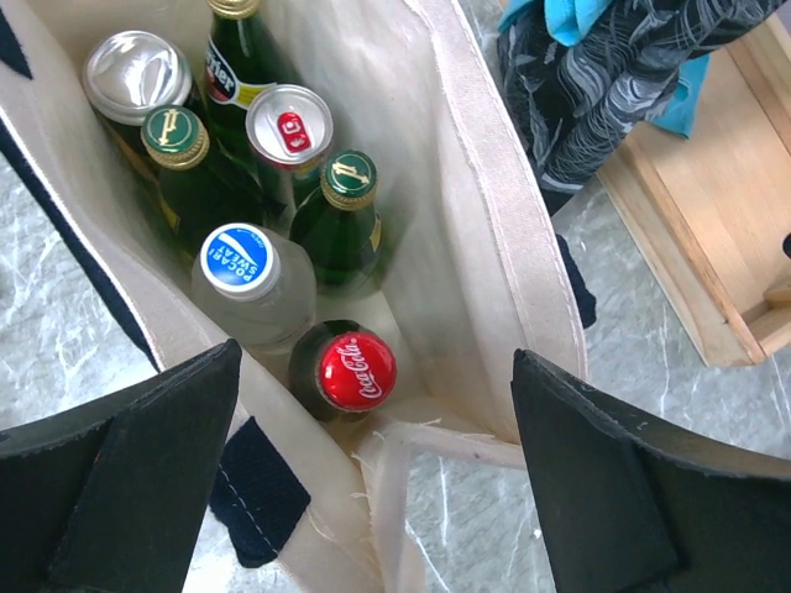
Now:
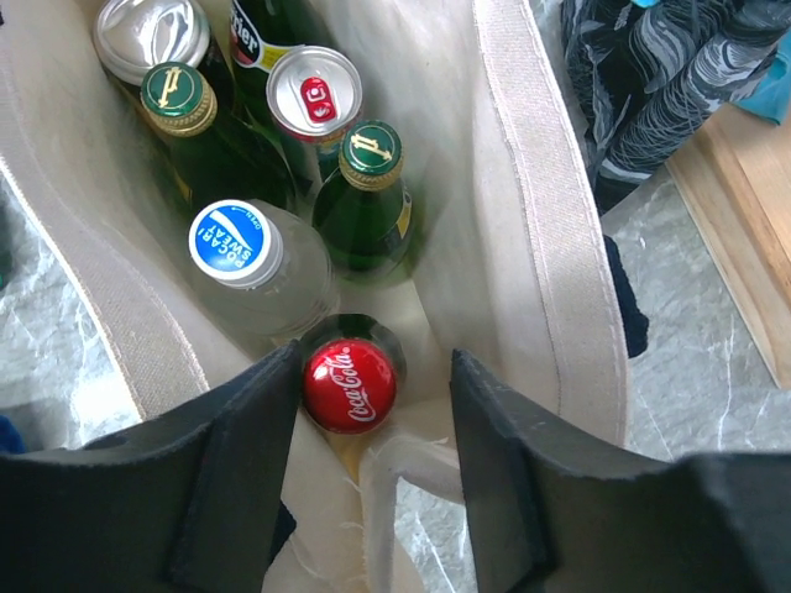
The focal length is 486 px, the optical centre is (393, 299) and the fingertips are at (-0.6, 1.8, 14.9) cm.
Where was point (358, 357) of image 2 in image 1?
[364, 345]
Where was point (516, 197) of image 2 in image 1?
[481, 208]
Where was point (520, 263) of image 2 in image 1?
[489, 262]
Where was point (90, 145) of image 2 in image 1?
[94, 179]
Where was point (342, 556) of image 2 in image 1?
[352, 522]
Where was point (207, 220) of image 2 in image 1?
[216, 241]
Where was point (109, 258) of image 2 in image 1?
[143, 276]
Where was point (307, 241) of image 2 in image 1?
[296, 257]
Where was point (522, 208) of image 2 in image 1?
[487, 217]
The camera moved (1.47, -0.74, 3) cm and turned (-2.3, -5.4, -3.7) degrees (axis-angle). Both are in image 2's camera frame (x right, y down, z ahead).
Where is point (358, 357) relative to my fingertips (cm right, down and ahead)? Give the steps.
Same point in image 1: (364, 345)
Lens distortion: small
Corrected for the turn = (364, 345) rotated by (2.3, 5.4, 3.7) degrees = (408, 325)
Disparity in x = 408 - 358 = 50 px
Pixels from centre = 408 - 393 = 15 px
Depth = (focal length · move right - pixels from centre · move ahead) / disparity = (486 · 1.47 - 15 · 3) / 50 = (714.42 - 45) / 50 = 669.42 / 50 = 13.4 cm
Right of the camera = (x - centre x) · depth / focal length = (358 - 393) · 13.4 / 486 = -1.0 cm
Down from the camera = (y - centre y) · depth / focal length = (357 - 299) · 13.4 / 486 = 1.6 cm
Offset = (right, down, depth) - fingertips = (-1.0, 1.6, 13.4) - (-0.6, 1.8, 14.9) = (-0.4, -0.2, -1.5) cm
Between the fingers? maybe
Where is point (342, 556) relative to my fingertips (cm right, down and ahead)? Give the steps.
Same point in image 1: (352, 522)
Lens distortion: small
Corrected for the turn = (352, 522) rotated by (2.3, 5.4, 3.7) degrees = (385, 496)
Disparity in y = 496 - 556 = -60 px
Pixels from centre = 496 - 299 = 197 px
Depth = (focal length · move down - pixels from centre · move ahead) / disparity = (486 · (-0.74) - 197 · 3) / (-60) = (-359.64 - 591) / (-60) = -950.64 / (-60) = 15.8 cm
Right of the camera ≈ -1.7 cm
Down from the camera ≈ 8.5 cm
Offset = (right, down, depth) - fingertips = (-1.7, 8.5, 15.8) - (-0.6, 1.8, 14.9) = (-1.1, 6.7, 0.9) cm
Between the fingers? no
